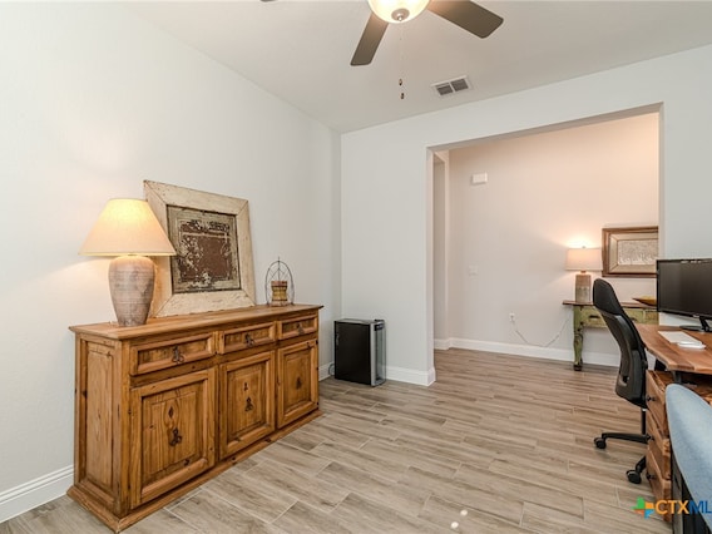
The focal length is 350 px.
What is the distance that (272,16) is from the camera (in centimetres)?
225

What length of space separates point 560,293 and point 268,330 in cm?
394

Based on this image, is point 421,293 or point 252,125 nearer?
point 252,125

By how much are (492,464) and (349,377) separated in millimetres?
1825

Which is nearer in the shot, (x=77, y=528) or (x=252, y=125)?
(x=77, y=528)

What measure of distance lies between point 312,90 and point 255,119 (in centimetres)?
61

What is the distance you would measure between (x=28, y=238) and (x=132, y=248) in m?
0.53

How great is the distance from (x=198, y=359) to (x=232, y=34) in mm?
2210

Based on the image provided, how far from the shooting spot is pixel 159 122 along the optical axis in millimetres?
2344

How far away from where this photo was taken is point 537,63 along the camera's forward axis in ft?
9.46

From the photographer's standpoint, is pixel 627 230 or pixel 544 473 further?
pixel 627 230

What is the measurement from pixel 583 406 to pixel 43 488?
3.87 metres

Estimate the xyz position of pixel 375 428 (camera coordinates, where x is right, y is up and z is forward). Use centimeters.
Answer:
(14, -124, 272)

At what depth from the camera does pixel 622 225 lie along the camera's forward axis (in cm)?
436

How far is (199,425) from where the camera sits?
1994 mm

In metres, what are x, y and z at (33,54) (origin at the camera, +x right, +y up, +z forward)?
(-1.69, 1.11, 1.75)

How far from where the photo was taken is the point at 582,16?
2.37 metres

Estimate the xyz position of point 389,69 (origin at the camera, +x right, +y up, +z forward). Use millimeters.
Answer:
(264, 1625, 2909)

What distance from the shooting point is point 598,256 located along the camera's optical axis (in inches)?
166

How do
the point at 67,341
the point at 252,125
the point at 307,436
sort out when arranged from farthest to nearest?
the point at 252,125, the point at 307,436, the point at 67,341

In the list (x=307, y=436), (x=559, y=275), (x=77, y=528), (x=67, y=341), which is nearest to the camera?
(x=77, y=528)

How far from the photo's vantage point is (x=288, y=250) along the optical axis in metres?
3.52

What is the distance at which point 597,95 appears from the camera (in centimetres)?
305
